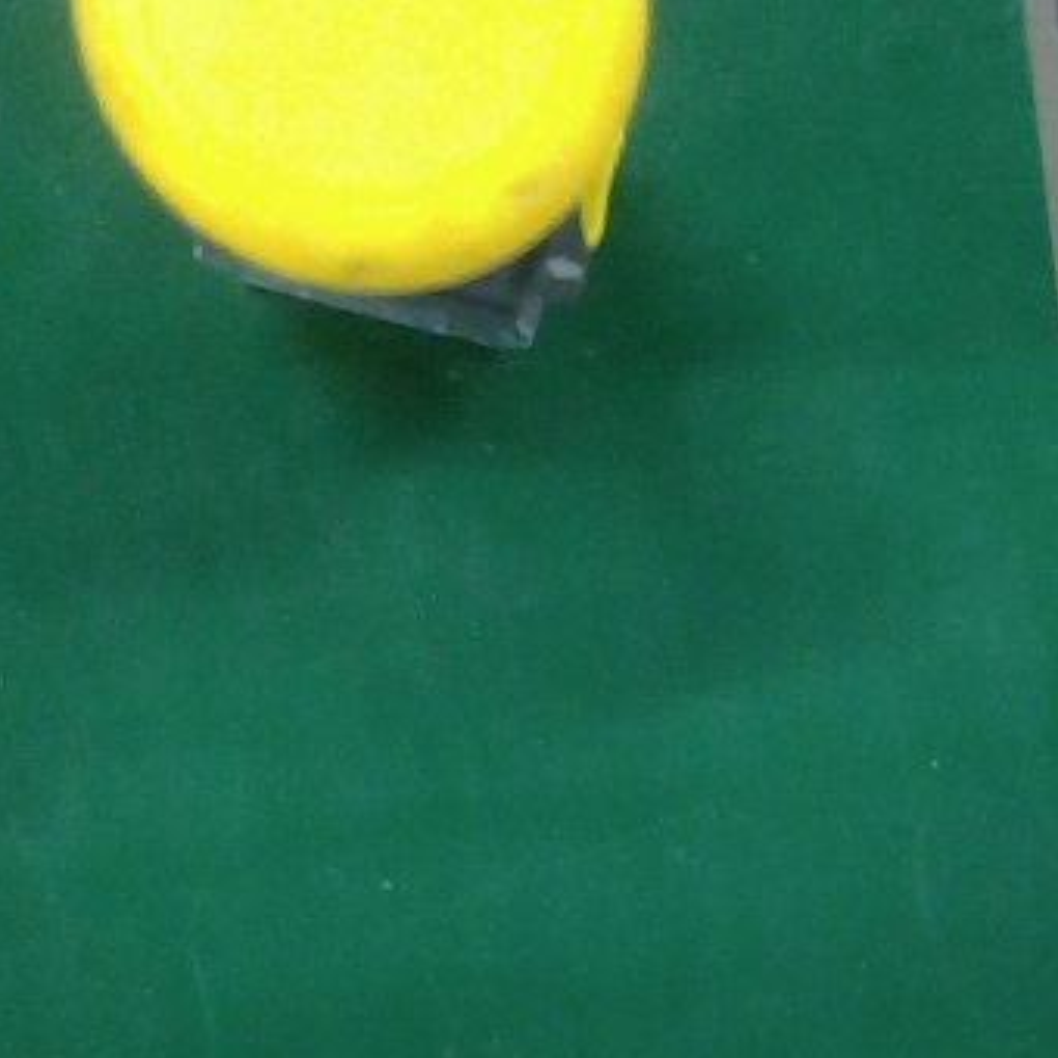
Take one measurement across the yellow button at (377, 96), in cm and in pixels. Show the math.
True size ≈ 4.2 cm
Opposite edges: (98, 96), (633, 96)
Size in pixels = 633 - 98 = 535 px
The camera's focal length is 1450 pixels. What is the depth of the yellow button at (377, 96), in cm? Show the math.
Distance from the camera = focal length * true size / size in pixels = 1450 * 4.2 / 535 = 11.4 cm
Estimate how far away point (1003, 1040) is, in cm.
18.7
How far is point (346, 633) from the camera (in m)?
0.172
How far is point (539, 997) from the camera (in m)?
0.180
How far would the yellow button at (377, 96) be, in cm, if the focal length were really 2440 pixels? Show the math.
Distance from the camera = focal length * true size / size in pixels = 2440 * 4.2 / 535 = 19.2 cm
